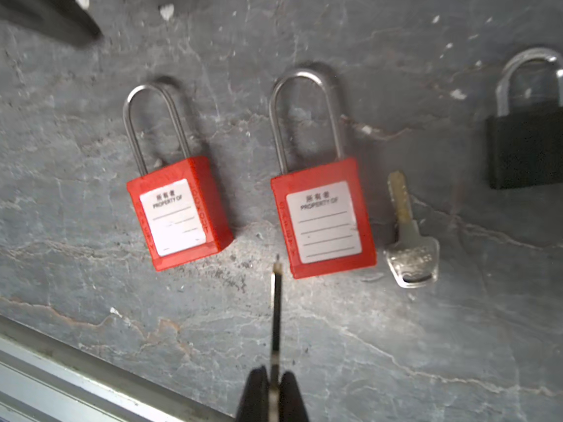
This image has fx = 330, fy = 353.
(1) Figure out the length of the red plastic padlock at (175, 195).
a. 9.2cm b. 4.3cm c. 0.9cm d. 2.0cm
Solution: a.
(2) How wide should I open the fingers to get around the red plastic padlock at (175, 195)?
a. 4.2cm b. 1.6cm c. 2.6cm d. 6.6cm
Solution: a.
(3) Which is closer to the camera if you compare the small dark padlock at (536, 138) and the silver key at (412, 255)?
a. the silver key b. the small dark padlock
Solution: b.
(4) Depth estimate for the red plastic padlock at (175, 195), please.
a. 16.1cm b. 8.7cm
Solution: a.
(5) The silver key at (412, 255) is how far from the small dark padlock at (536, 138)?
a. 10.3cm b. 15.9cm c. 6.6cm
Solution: c.
